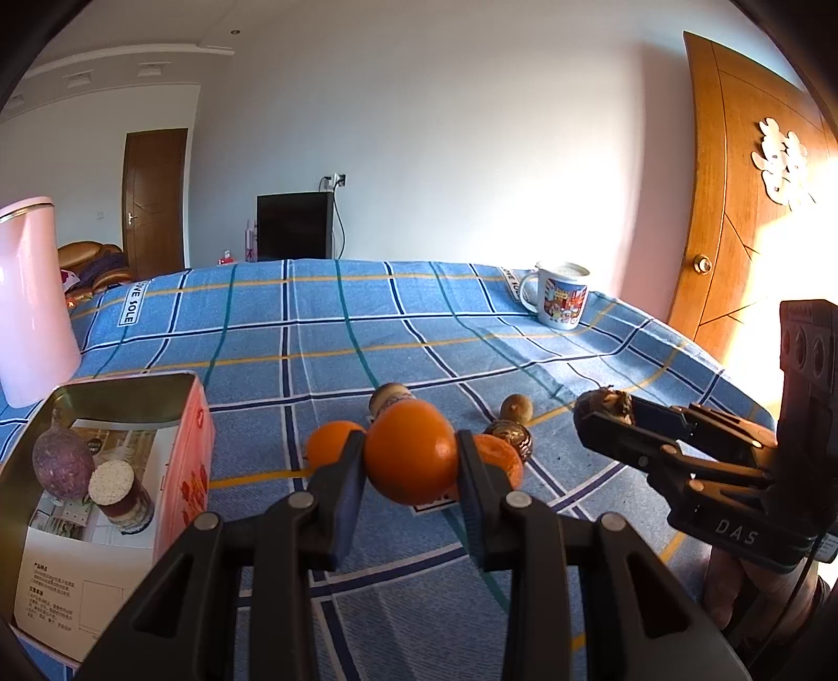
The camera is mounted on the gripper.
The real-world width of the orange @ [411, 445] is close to 0.03 m.
